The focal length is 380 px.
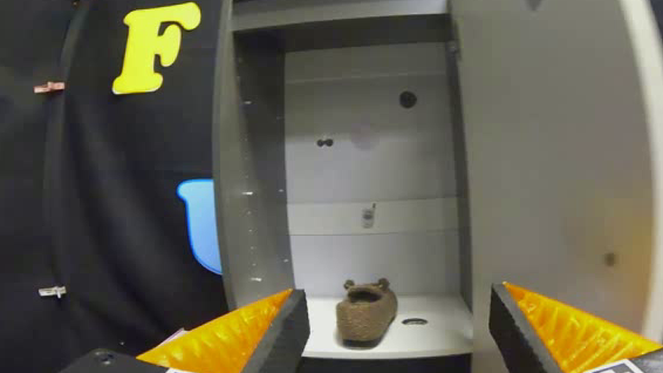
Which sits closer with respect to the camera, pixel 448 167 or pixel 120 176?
pixel 448 167

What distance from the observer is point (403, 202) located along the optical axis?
30.65 inches

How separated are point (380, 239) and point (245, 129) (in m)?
0.38

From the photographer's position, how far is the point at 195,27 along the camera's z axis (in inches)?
37.92

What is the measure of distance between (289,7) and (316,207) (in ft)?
1.51

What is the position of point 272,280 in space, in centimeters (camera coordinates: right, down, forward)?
(-11.1, 19.8, 68.1)

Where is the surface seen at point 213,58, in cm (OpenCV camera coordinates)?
(-33.4, -38.3, 96.2)

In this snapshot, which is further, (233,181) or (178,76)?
(178,76)

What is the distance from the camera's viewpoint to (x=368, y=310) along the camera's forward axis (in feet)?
1.80

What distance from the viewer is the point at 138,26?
984 millimetres

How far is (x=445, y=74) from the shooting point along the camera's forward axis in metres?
0.76

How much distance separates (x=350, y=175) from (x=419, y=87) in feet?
0.85

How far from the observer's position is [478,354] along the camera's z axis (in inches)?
17.96

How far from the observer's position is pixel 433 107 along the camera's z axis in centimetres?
76.6

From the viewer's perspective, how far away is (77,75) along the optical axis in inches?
39.27

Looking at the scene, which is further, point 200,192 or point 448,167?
point 200,192

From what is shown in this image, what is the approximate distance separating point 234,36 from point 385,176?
43.2 centimetres

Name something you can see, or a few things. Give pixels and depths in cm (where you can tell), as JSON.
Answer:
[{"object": "tall grey shoe cabinet", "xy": [248, 161], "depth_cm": 62.4}, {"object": "flat grey cabinet door", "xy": [565, 161]}]
